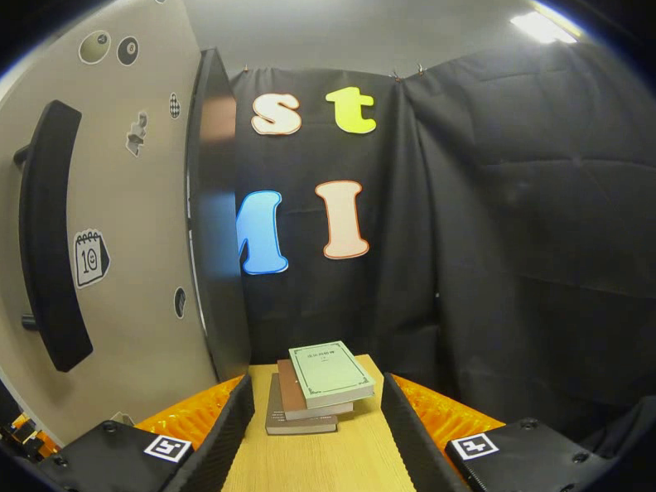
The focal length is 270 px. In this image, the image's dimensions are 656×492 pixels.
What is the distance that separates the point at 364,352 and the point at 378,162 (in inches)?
30.09

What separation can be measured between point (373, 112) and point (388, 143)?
165mm

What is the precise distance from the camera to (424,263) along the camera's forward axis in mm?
828

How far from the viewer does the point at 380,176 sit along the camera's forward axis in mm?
884

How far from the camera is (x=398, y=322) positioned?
867mm

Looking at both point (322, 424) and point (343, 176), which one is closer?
point (322, 424)

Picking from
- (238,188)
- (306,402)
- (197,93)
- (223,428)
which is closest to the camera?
(223,428)

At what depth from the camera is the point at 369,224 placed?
2.871 feet

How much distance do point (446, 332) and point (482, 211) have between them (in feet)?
1.416

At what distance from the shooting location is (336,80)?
87.7 cm

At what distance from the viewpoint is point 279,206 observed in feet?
2.679

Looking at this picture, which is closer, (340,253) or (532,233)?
(532,233)

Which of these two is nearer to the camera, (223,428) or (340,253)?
(223,428)

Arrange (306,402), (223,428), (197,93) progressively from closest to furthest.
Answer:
1. (223,428)
2. (197,93)
3. (306,402)

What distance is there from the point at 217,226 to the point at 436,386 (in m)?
0.900

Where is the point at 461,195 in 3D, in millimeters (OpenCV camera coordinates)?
(399, -177, 710)

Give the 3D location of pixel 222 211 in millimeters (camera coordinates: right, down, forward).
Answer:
(-204, -79, 484)

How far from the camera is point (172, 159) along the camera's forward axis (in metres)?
0.289

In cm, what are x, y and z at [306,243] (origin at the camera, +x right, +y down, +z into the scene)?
(-6.9, -0.8, 83.3)

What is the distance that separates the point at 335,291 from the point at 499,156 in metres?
0.701

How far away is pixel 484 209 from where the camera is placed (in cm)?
65.0

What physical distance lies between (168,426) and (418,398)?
115 millimetres

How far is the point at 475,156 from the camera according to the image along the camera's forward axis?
657 mm
